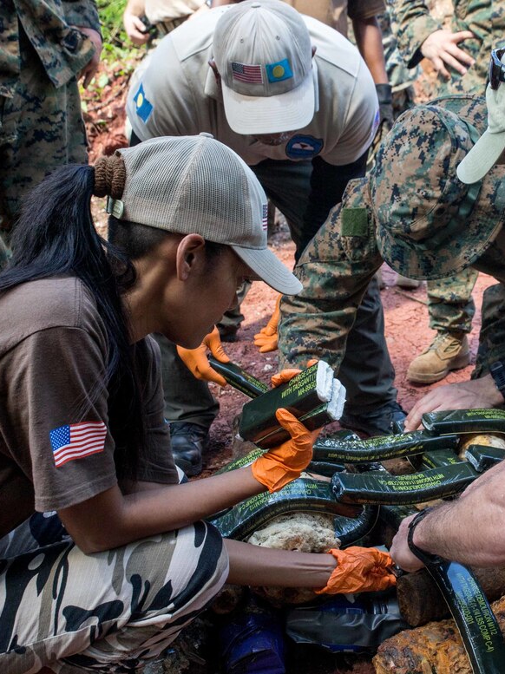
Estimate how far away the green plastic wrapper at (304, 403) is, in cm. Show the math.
Endpoints: (241, 437), (340, 382)
True size ≈ 33.7 cm
Size in the image = sqrt((340 - 241)^2 + (437 - 382)^2) = 113 px
Focal length ≈ 780 px
Distance from the camera = focal length * true size / size in the image = 780 * 33.7 / 113 = 232.6 cm
